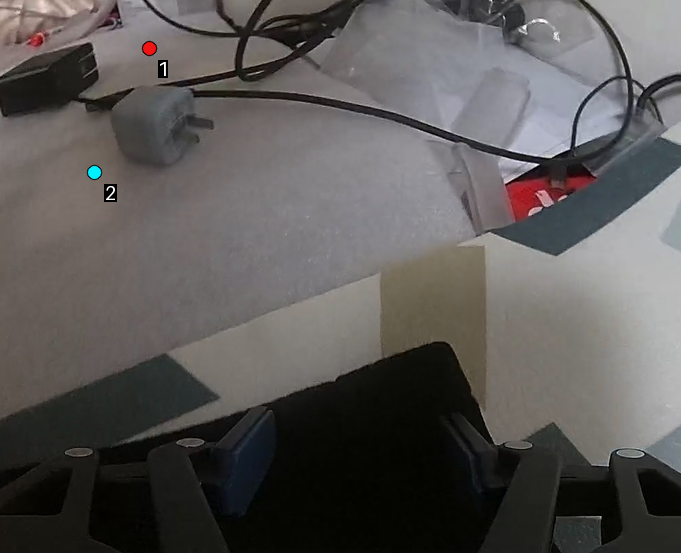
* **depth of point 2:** 28 cm
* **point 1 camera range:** 40 cm
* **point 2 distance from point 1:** 19 cm
